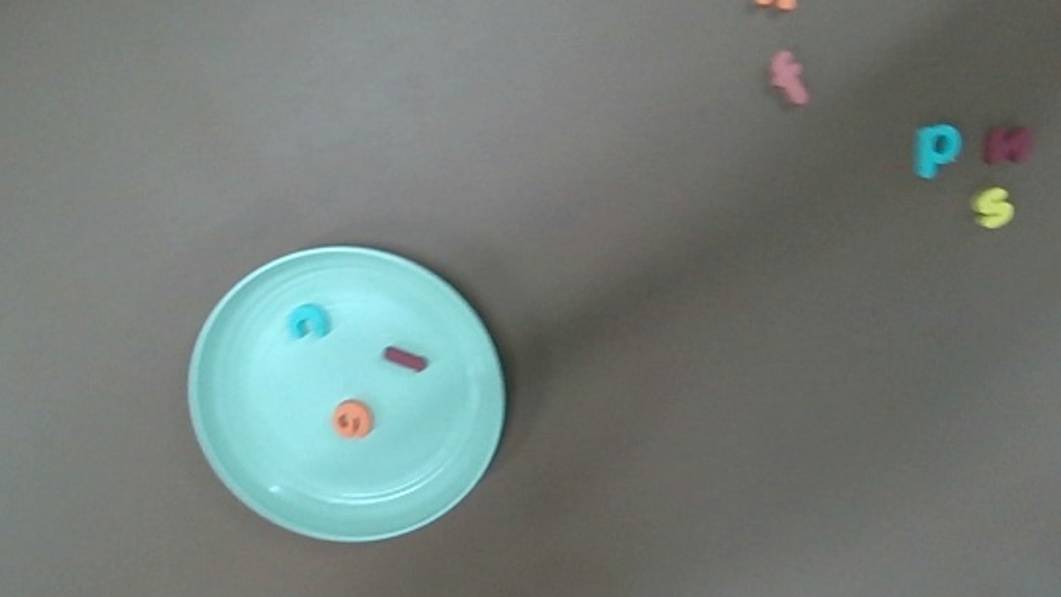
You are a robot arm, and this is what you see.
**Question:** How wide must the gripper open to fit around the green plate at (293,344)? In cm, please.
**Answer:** 19.7 centimeters, roughly.

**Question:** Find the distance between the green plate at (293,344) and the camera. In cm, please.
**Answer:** I'd say 48.9 centimeters.

